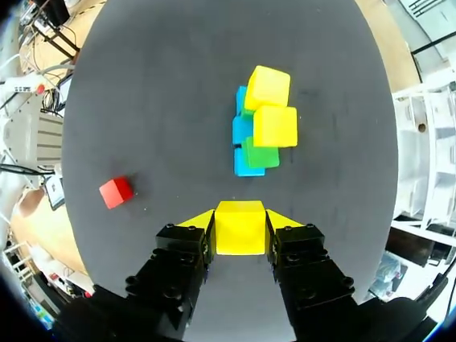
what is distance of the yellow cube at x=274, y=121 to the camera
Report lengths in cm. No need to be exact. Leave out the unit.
13
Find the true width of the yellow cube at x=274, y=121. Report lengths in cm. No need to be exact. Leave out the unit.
3
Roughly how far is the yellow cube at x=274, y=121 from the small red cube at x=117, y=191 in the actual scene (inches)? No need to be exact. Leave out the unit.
7
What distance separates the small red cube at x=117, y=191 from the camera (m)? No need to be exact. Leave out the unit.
0.15
